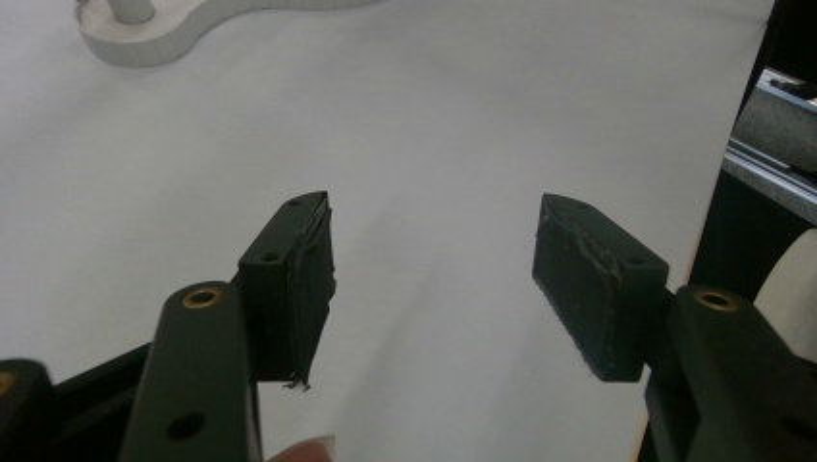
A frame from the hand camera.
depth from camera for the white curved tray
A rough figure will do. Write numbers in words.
Nine inches.
